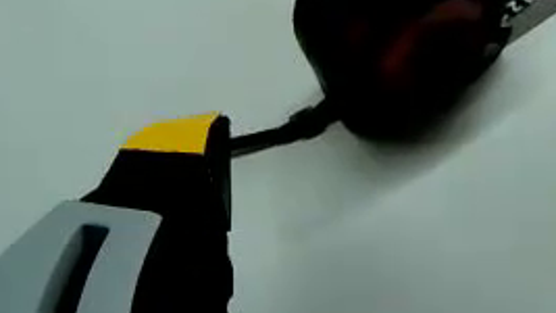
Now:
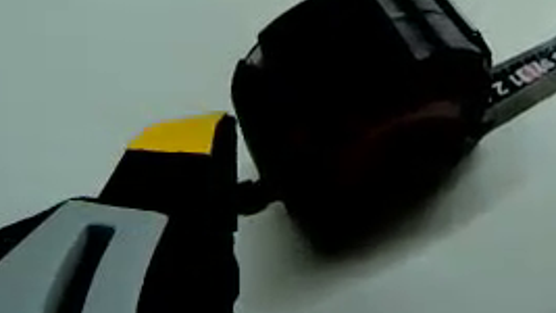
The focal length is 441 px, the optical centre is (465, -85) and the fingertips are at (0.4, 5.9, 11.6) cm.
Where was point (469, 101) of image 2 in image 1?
[489, 4]
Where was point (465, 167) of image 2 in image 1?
[488, 78]
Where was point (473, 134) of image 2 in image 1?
[494, 41]
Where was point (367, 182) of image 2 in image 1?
[409, 83]
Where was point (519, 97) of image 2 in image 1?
[531, 12]
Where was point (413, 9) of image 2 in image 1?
out of view
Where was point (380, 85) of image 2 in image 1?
out of view
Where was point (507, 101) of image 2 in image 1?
[520, 16]
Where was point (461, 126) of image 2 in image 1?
[483, 29]
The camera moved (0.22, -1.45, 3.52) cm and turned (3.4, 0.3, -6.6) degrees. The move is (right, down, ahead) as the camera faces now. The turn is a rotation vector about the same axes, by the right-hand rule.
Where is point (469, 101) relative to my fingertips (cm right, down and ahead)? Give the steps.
Match in image 1: (489, 4)
Lens distortion: too large to triangulate
Depth ≈ 13.0 cm
Right of the camera ≈ 0.1 cm
Down from the camera ≈ 5.8 cm
Offset = (right, down, depth) − fingertips = (0.1, 5.8, 13.0) − (0.4, 5.9, 11.6) = (-0.3, -0.1, 1.4) cm
Between the fingers? maybe
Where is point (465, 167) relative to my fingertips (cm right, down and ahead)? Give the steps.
Match in image 1: (488, 78)
Lens distortion: too large to triangulate
Depth ≈ 16.5 cm
Right of the camera ≈ 0.0 cm
Down from the camera ≈ 10.7 cm
Offset = (right, down, depth) − fingertips = (0.0, 10.7, 16.5) − (0.4, 5.9, 11.6) = (-0.4, 4.8, 4.9) cm
Between the fingers? no
